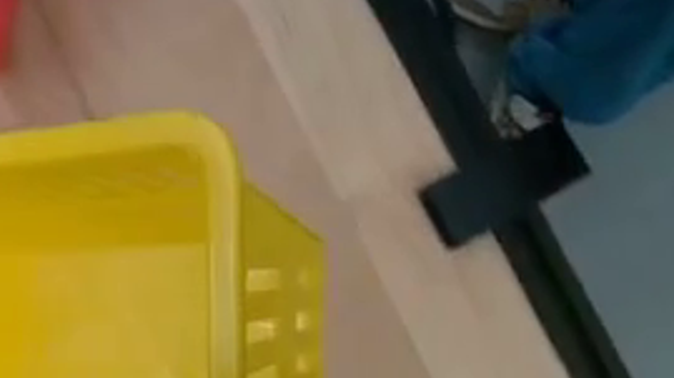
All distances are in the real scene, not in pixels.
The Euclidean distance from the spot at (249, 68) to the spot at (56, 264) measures 6 inches.
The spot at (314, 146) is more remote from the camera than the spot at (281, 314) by 7 inches.
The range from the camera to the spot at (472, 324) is 12 inches.
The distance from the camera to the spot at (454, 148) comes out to 12 inches.
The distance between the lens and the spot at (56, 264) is 6 inches.
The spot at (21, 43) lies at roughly 11 inches from the camera.
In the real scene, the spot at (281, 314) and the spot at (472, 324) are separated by 7 inches, point to point.
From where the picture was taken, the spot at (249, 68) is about 12 inches away.
